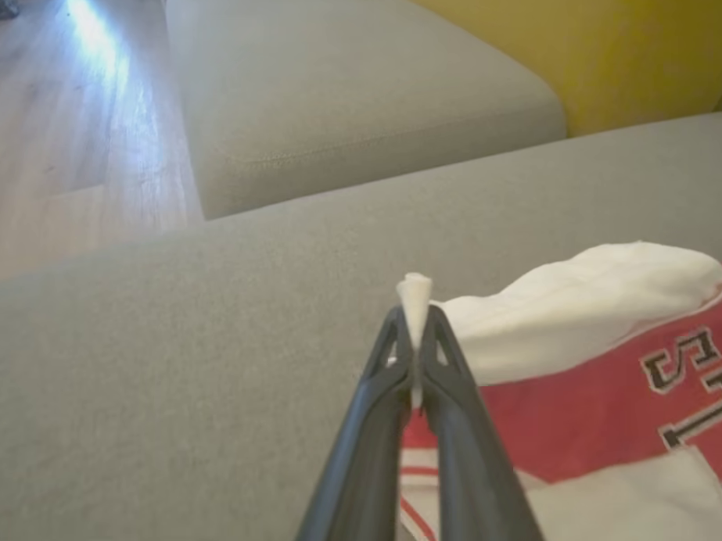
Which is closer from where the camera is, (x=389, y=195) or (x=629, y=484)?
(x=629, y=484)

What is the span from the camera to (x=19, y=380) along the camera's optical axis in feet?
0.809

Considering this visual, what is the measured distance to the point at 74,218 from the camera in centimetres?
98.6

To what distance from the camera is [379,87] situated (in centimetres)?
54.0

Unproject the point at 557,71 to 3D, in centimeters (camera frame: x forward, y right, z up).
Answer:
(62.6, 33.7, 34.6)

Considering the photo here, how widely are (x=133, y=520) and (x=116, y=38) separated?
235.7 cm

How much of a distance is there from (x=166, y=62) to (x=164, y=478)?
6.161 feet

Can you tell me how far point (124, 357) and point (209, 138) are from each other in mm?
356

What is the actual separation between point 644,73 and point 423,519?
0.676 m

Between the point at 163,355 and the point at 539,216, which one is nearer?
the point at 163,355

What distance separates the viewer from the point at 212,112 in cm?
55.1

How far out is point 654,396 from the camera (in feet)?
0.613

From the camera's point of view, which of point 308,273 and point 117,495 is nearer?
point 117,495

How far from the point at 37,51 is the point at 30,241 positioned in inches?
57.86

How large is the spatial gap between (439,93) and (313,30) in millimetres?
301

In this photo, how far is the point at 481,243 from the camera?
28.5 centimetres

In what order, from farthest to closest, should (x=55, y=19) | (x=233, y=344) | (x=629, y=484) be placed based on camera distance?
(x=55, y=19) > (x=233, y=344) > (x=629, y=484)

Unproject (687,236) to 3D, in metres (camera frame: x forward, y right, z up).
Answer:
(0.271, 0.260, 0.028)

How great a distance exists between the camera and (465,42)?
680 mm

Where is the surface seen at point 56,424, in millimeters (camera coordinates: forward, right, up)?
(222, -166, -84)

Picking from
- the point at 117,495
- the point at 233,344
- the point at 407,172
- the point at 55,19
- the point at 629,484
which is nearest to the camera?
the point at 629,484

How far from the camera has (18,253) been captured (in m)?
0.908

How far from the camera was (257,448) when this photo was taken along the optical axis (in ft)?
0.648
